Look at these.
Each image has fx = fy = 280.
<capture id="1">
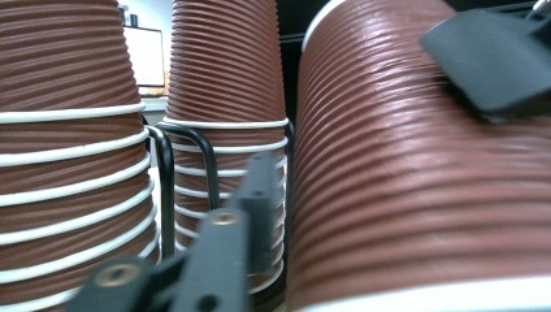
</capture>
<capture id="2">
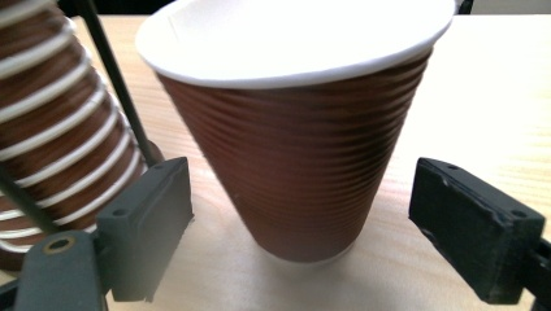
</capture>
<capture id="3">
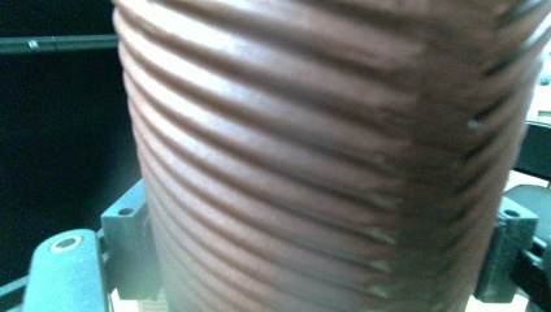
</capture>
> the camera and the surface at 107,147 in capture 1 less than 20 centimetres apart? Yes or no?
yes
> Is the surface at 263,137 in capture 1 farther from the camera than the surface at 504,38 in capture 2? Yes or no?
no
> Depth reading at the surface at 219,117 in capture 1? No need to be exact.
about 16 centimetres
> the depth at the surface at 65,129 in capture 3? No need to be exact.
about 93 centimetres
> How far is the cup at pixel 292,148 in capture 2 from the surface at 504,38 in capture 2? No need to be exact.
about 34 centimetres
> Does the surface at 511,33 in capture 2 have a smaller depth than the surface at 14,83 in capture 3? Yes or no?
yes
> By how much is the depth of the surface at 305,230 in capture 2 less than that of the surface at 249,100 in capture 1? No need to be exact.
6 centimetres
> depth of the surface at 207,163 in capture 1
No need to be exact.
about 16 centimetres
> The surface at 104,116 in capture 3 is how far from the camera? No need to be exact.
about 101 centimetres
